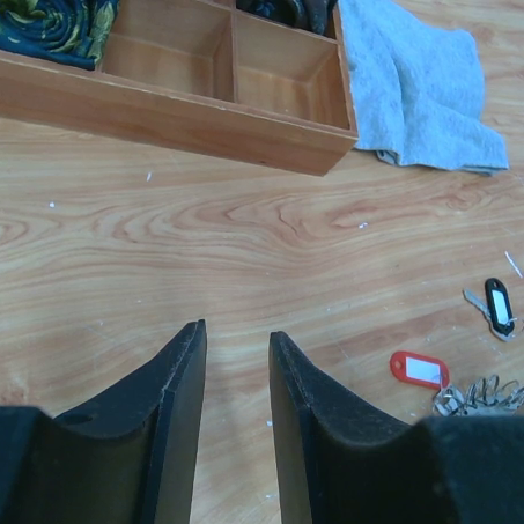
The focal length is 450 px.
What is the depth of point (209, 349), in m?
0.273
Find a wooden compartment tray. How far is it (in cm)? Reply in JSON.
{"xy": [198, 75], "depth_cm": 33.7}
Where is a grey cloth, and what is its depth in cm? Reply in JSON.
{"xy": [417, 72], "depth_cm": 38.5}
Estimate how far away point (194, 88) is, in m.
0.332
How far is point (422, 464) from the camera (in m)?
0.033
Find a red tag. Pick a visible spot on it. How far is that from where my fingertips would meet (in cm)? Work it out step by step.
Where the fingertips would meet: at (235, 338), depth: about 14.9 cm
Red tag: at (411, 369), depth: about 31.7 cm
Forward = object depth - fingertip depth = 31.7 - 14.9 = 16.8 cm
Right of the fingertips: about 12.3 cm
Down from the fingertips: about 4.3 cm
Distance = sqrt(forward^2 + right^2 + down^2) = sqrt(16.8^2 + 12.3^2 + 4.3^2) = 21.3 cm
